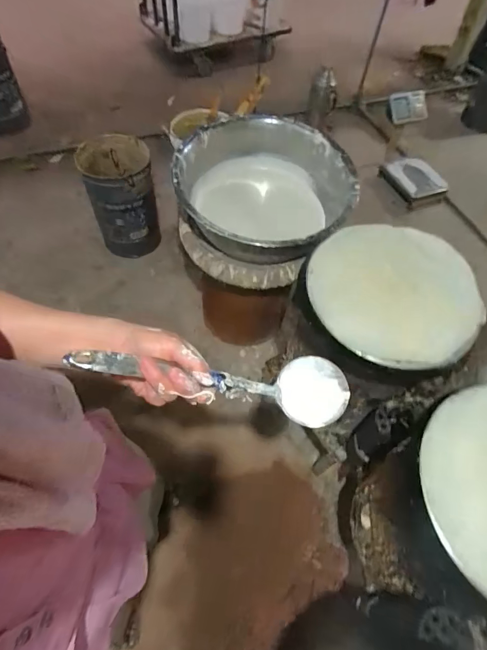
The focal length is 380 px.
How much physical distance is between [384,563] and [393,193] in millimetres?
2073

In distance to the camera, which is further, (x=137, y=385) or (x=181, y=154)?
(x=181, y=154)

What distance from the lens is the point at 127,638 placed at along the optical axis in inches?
43.08

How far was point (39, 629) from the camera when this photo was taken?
28.9cm

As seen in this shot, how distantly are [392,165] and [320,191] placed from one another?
1.212m

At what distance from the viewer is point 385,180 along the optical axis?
235.7 centimetres

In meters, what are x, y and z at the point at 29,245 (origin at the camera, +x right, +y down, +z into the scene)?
(-1.226, -0.460, 2.254)

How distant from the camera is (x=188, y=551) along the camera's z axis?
1244 mm

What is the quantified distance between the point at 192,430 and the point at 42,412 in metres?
1.293

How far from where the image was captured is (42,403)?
0.779 feet

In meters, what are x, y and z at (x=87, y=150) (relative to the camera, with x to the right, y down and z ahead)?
(-0.662, -0.743, 1.676)

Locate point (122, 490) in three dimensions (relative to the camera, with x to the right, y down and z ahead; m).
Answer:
(-0.156, 0.214, 0.500)

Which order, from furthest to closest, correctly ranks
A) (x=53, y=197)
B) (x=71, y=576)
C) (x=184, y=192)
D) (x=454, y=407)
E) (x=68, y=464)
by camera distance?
(x=53, y=197), (x=184, y=192), (x=454, y=407), (x=71, y=576), (x=68, y=464)

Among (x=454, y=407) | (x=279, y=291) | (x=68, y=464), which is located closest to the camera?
(x=68, y=464)

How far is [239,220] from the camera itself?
1294 millimetres

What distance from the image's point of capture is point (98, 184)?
1586 mm

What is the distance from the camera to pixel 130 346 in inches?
15.70

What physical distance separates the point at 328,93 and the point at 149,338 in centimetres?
263.3

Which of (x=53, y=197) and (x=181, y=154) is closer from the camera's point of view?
(x=181, y=154)

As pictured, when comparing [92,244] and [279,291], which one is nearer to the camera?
[279,291]

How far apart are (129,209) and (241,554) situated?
1386mm

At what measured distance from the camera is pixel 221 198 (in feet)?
4.322

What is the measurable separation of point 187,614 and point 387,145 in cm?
256.6
